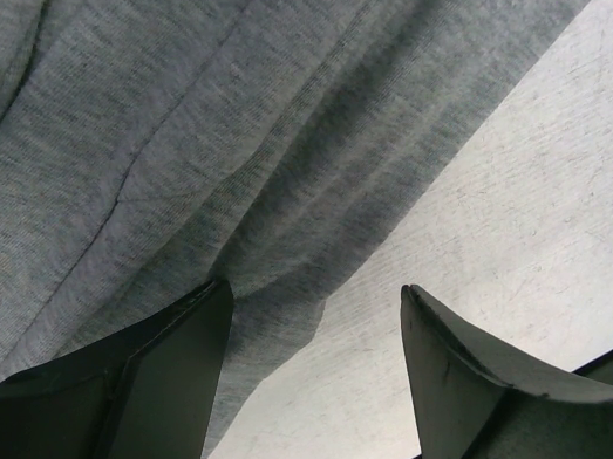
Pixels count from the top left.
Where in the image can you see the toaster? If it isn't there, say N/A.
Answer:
N/A
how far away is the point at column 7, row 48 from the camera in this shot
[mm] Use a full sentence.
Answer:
Along the camera's viewing axis, the point at column 7, row 48 is 98 millimeters out.
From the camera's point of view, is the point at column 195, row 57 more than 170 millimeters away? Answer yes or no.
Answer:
no
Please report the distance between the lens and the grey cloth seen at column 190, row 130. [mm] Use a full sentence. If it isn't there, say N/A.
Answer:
The grey cloth seen at column 190, row 130 sits 114 millimeters from the camera.
